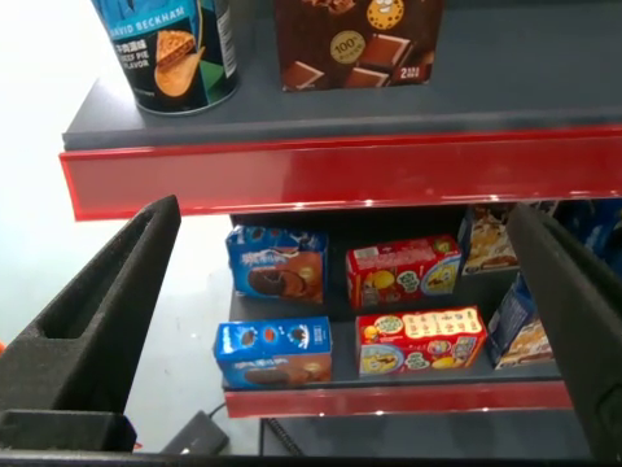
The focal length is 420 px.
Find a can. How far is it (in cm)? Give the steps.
Location: (170, 34)
Endpoints: (118, 57), (235, 57)
Apparent size = 235 − 118 = 117 px
Physical size ≈ 6.5 cm
Depth = focal length × physical size ÷ apparent size = 420 × 6.5 ÷ 117 = 23.3 cm
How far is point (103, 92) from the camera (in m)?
0.276
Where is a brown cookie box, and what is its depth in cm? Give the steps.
Location: (331, 30)
Endpoints: (277, 45), (436, 45)
Apparent size = 436 − 277 = 159 px
Physical size ≈ 8.9 cm
Depth = focal length × physical size ÷ apparent size = 420 × 8.9 ÷ 159 = 23.5 cm
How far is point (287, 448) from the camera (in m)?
0.892
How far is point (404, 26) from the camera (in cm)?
22.7
